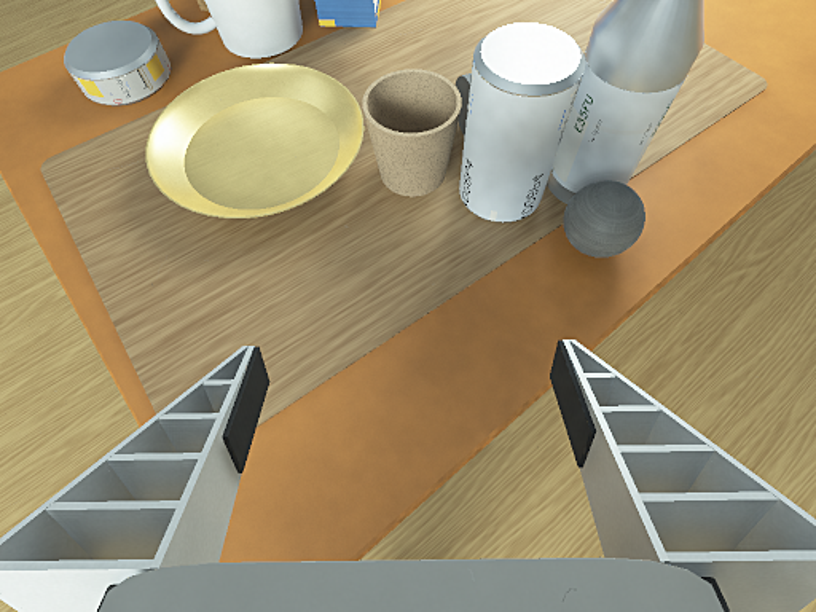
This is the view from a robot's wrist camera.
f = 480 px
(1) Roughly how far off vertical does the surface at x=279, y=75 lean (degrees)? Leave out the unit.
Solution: 48
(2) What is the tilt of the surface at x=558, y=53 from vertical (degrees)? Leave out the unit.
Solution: 90
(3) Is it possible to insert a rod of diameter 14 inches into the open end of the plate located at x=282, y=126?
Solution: no
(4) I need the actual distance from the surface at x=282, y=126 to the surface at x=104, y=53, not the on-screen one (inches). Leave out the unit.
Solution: 7
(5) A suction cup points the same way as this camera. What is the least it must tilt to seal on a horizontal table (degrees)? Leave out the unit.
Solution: 28
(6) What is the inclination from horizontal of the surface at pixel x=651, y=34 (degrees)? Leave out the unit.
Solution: 63
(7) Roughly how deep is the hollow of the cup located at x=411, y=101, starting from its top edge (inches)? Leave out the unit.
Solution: 3
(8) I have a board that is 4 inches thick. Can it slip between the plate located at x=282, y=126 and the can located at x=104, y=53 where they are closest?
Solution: no
